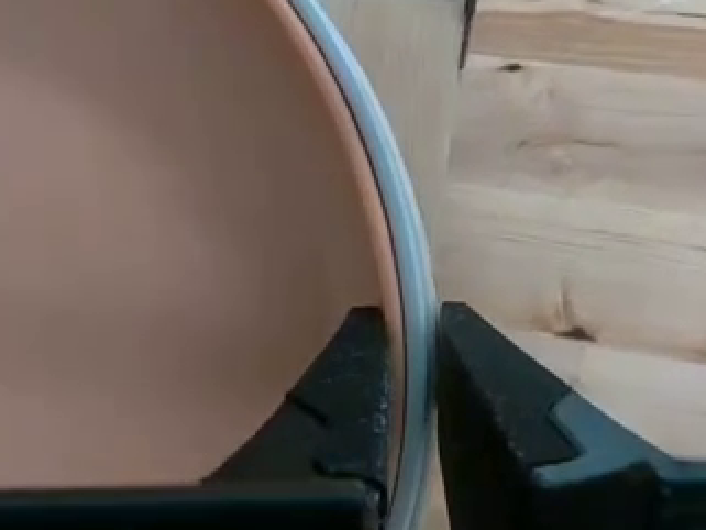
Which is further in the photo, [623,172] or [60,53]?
[623,172]

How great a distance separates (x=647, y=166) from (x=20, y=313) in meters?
0.188

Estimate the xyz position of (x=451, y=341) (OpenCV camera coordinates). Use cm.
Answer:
(1.2, 0.9, 9.0)

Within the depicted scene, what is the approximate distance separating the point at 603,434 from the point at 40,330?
10.9 centimetres

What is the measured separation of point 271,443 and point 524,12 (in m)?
0.204

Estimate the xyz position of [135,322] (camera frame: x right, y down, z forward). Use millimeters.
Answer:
(-41, 11, 135)

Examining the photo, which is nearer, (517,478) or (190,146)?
(517,478)

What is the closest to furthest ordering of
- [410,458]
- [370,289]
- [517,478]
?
[517,478]
[410,458]
[370,289]

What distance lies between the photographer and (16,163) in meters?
0.134

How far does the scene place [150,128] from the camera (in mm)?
130

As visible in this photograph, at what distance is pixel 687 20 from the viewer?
22.6 centimetres

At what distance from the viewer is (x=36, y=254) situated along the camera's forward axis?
136mm

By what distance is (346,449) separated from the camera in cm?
6.5

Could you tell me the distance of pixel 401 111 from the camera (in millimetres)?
191

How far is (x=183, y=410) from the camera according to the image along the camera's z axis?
13.5 cm

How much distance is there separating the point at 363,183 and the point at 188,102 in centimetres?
4.2

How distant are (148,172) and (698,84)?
0.182 m

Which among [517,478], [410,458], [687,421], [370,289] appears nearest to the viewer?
[517,478]

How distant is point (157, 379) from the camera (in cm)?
13.5

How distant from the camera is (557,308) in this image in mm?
230

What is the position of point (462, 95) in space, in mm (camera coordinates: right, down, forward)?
(36, -56, 234)

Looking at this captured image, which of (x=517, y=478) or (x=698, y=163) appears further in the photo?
(x=698, y=163)

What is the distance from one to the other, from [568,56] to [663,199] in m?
0.055
